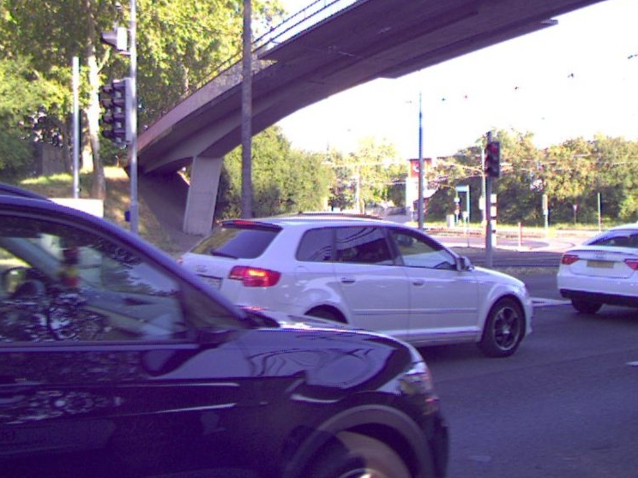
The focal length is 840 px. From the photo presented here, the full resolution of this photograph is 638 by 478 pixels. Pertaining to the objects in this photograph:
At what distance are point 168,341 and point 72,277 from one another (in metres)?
0.77

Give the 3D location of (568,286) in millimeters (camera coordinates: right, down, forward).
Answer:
(3602, 652, 12645)

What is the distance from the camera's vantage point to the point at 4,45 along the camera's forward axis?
44.3 m

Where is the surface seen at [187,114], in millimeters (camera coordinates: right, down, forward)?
(-6155, -5552, 38542)

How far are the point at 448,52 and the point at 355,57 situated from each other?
11.4ft

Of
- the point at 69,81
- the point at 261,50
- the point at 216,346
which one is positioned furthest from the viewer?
the point at 69,81

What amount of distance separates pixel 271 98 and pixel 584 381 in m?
25.5

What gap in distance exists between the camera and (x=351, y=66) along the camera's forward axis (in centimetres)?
2725

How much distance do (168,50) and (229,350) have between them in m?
46.7

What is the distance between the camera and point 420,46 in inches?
974

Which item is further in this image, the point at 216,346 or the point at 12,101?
the point at 12,101

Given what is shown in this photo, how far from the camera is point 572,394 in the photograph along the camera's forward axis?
7.53 m

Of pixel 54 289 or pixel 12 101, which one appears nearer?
pixel 54 289

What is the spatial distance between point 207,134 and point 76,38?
34.1 ft

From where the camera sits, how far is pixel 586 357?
929cm

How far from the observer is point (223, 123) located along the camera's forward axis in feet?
124

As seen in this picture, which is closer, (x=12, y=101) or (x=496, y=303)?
(x=496, y=303)

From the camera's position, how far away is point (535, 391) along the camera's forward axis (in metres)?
7.71

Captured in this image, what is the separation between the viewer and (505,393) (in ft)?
24.6

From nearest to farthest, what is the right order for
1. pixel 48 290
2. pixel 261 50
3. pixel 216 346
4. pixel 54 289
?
pixel 216 346 < pixel 54 289 < pixel 48 290 < pixel 261 50

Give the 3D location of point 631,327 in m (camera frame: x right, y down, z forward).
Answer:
(4.12, 1.13, 11.65)

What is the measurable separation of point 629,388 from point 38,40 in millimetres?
45132

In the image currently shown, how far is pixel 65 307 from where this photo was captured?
3.38 meters
